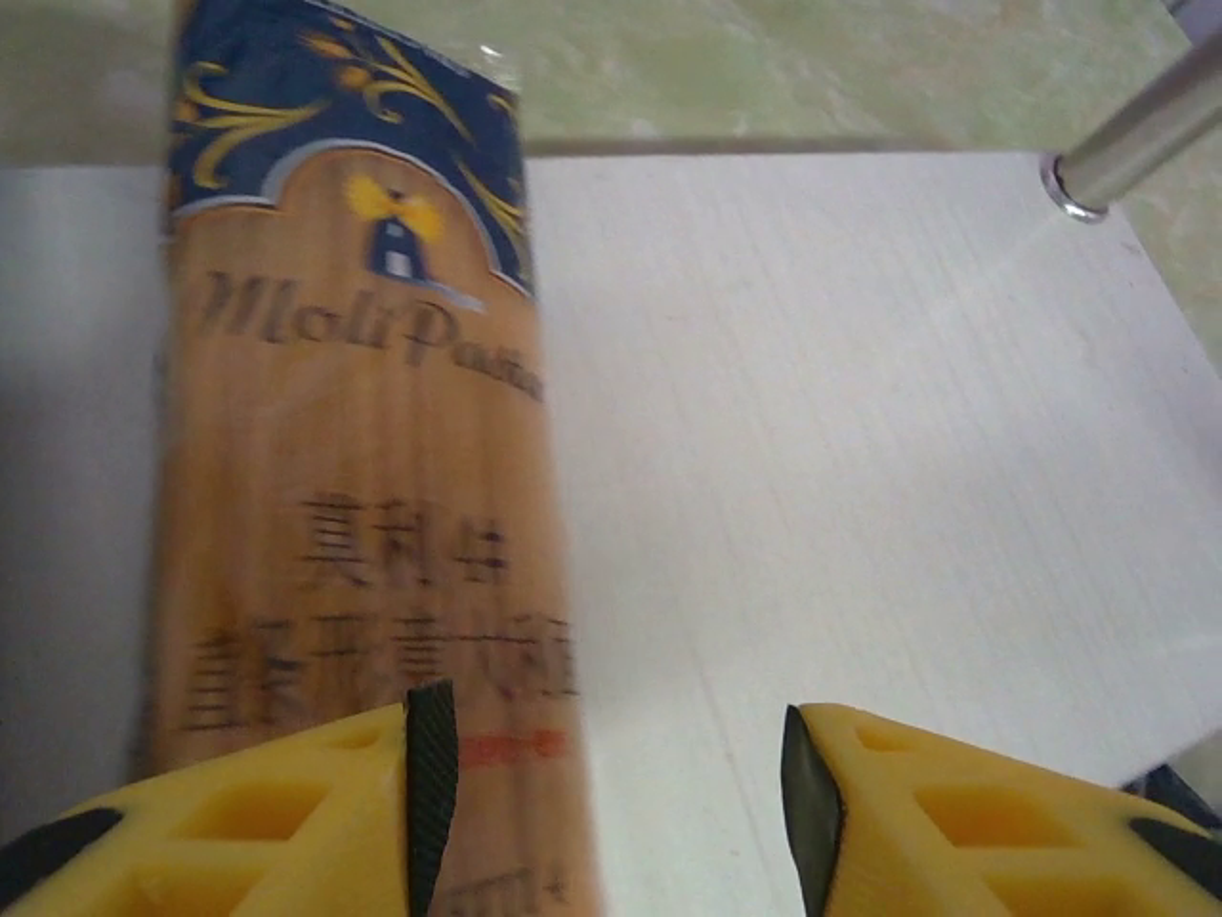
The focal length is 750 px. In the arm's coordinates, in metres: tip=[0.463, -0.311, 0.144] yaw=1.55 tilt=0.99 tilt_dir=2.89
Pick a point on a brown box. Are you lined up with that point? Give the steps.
Brown box: pixel (354, 497)
Where the gripper would land if lowered vertically: (548, 722)
Gap right in the picture ≈ -0.037 m
Gap up in the picture ≈ 0.033 m
Picture right, in the arm's axes = (cos(yaw), sin(yaw)) = (cos(1.55), sin(1.55)) = (0.021, 1.000)
Picture up, in the arm's axes = (-sin(yaw), cos(yaw)) = (-1.000, 0.021)
Move = gap right × picture right + gap up × picture up = -0.037 × (0.021, 1.000) + 0.033 × (-1.000, 0.021) = (-0.034, -0.036) m
Goal = tip + move = (0.463, -0.311) + (-0.034, -0.036) = (0.429, -0.347) m
Distance to move = √((-0.034)² + (-0.036)²) = 0.050 m
Lined up (within 0.02 m)? 0.050 ≥ 0.02, so no
